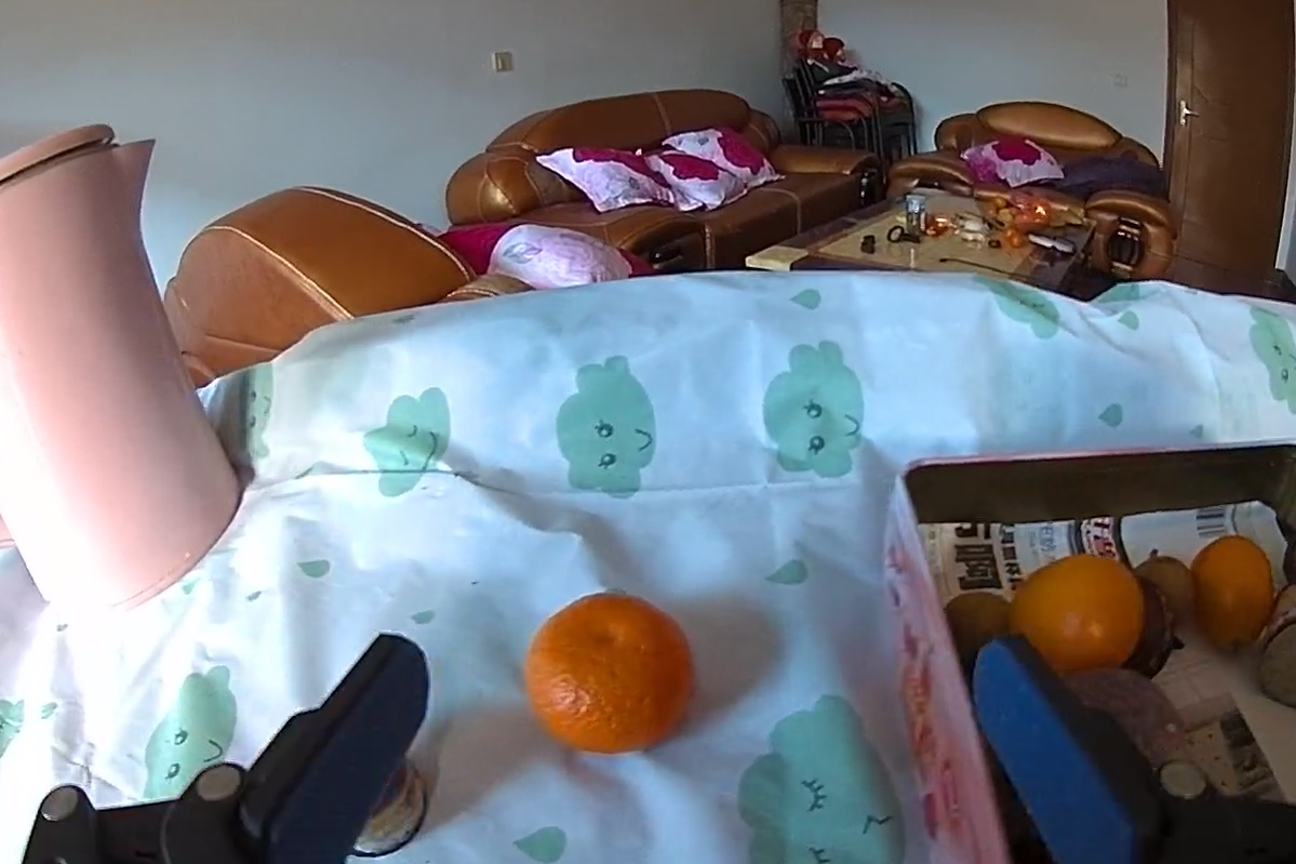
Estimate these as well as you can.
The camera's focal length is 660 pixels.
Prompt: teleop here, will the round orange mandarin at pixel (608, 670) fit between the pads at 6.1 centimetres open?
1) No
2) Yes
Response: 2) Yes

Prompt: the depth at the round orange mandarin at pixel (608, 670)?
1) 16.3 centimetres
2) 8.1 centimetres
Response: 1) 16.3 centimetres

